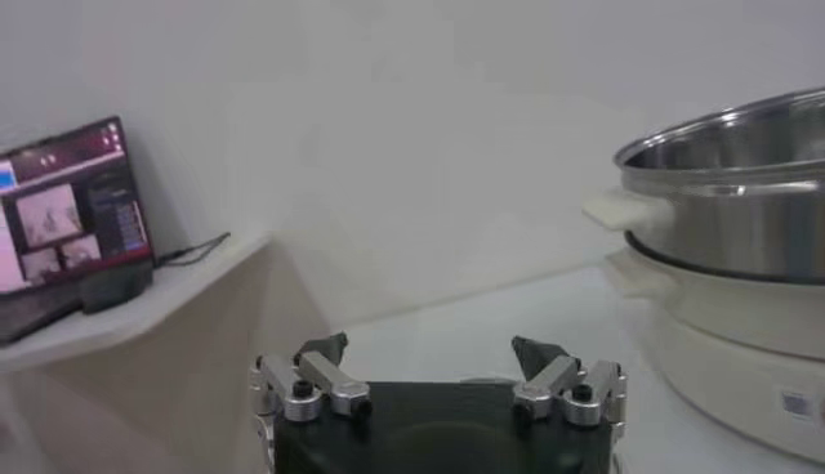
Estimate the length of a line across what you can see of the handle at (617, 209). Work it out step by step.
True size ≈ 7.2 cm
Opposite edges: (583, 211), (672, 207)
Size in pixels = √((672 - 583)² + (211 - 207)²) = 89 px
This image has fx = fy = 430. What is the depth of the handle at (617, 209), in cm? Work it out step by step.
Depth = focal length × true size / size in pixels = 430 × 7.2 / 89 = 34.8 cm
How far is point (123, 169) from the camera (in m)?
0.697
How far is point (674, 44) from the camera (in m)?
0.611
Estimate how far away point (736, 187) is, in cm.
26.0
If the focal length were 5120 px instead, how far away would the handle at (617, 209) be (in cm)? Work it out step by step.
Depth = focal length × true size / size in pixels = 5120 × 7.2 / 89 = 414.2 cm
